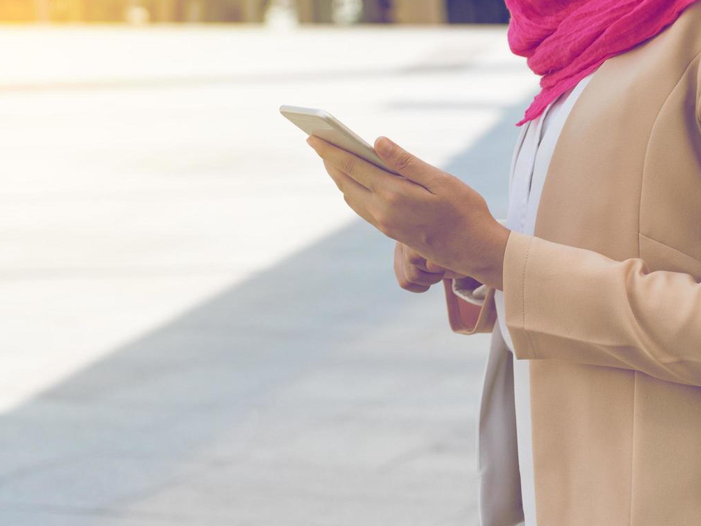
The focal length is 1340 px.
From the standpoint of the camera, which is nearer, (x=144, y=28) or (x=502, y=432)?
(x=502, y=432)

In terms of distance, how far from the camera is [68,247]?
7.10 m

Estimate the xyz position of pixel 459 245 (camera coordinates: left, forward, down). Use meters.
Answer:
(-0.10, 1.19, -0.02)

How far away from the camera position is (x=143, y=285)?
20.8 feet

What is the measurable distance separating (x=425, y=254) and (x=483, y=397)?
0.98 ft

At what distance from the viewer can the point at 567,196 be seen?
1.22m

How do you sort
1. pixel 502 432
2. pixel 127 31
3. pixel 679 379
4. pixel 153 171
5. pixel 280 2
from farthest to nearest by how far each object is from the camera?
pixel 280 2 → pixel 127 31 → pixel 153 171 → pixel 502 432 → pixel 679 379

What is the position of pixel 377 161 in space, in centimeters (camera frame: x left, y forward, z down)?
(-2, 119, -9)

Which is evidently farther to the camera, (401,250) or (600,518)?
(401,250)

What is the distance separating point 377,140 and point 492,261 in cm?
15

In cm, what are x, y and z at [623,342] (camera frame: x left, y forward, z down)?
(-23, 114, 7)

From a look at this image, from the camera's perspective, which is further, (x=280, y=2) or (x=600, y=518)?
(x=280, y=2)

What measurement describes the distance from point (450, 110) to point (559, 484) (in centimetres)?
839

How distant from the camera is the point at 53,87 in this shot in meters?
10.8

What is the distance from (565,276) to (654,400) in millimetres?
156

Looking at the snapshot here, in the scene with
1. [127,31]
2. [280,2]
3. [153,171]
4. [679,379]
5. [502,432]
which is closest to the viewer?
[679,379]

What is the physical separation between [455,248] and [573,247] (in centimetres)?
11

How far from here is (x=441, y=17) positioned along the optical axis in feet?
82.6

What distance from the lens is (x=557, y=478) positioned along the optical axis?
1284mm

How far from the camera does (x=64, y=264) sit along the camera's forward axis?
6.78m

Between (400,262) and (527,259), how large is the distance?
0.36 metres

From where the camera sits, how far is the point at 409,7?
25.4 m

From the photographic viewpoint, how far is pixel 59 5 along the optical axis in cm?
3236
